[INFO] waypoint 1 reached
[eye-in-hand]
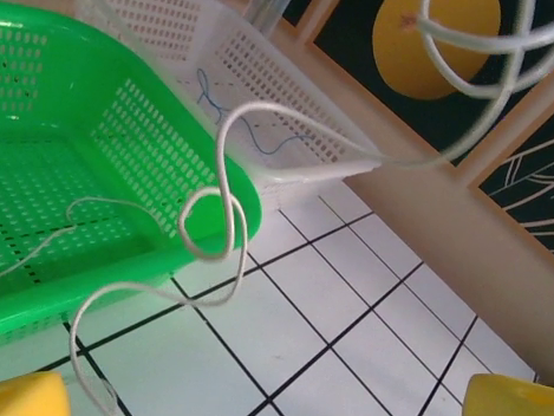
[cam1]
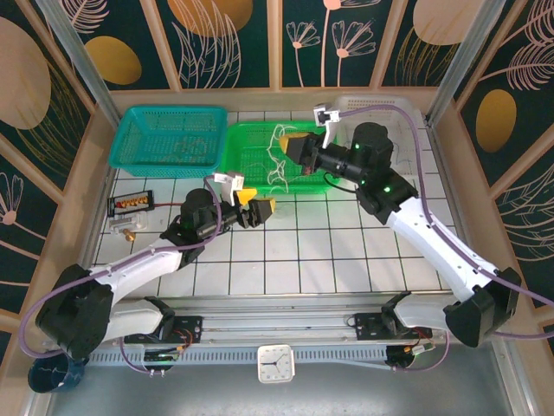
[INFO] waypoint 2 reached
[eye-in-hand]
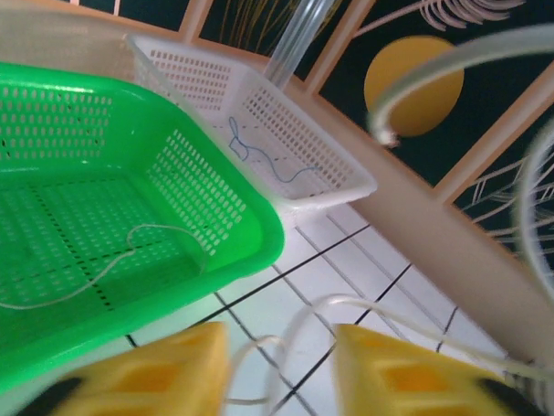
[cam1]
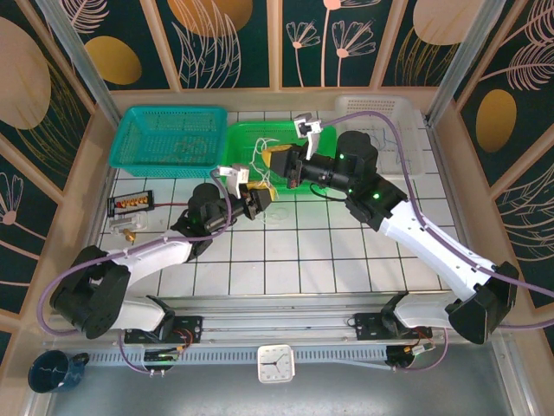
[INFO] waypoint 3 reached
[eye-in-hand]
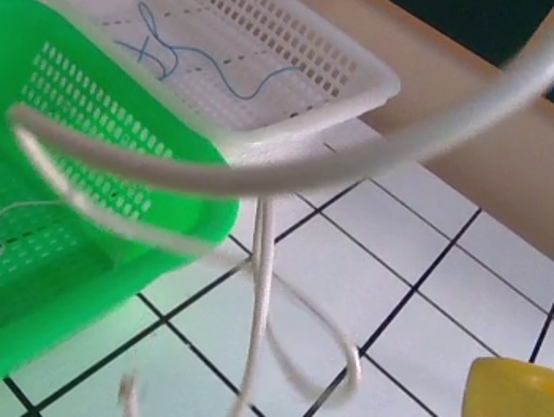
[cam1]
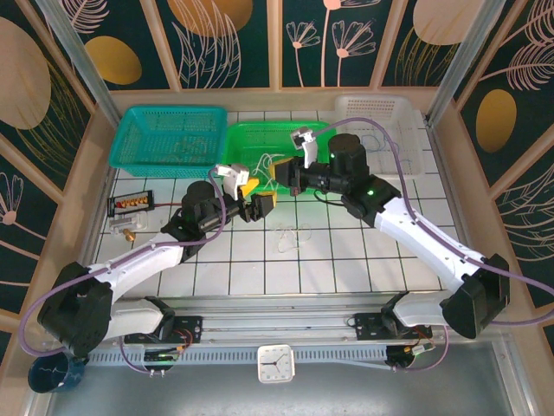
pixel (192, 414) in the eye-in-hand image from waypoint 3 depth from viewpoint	0.35 meters.
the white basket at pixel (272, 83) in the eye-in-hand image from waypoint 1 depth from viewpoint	0.64 meters.
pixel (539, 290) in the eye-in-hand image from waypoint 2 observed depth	0.60 meters.
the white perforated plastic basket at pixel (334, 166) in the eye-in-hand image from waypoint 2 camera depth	0.58 meters.
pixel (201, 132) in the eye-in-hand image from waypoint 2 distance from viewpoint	0.39 meters.
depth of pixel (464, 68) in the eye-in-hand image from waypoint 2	0.61 meters.
